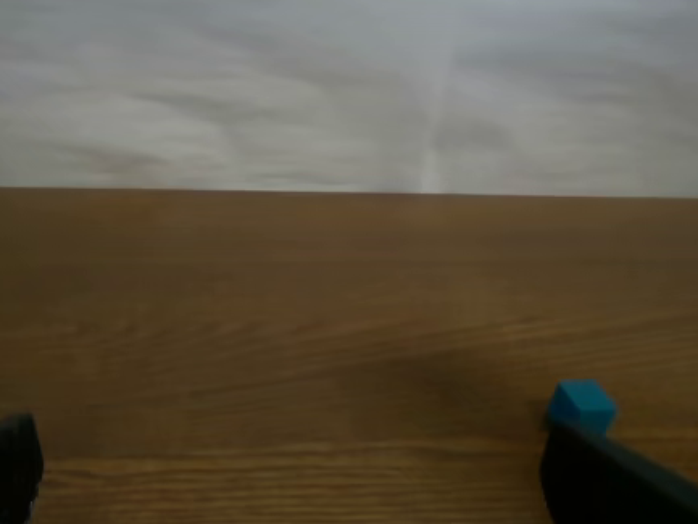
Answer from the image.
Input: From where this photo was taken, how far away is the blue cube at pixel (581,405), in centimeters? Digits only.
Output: 34.1
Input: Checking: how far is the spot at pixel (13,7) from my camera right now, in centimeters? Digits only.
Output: 46.3
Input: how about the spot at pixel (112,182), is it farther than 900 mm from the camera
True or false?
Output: false
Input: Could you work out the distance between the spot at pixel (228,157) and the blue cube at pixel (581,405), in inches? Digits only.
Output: 17.2
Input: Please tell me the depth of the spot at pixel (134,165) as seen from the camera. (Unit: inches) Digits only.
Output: 22.7
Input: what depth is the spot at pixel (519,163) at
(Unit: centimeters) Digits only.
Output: 69.2
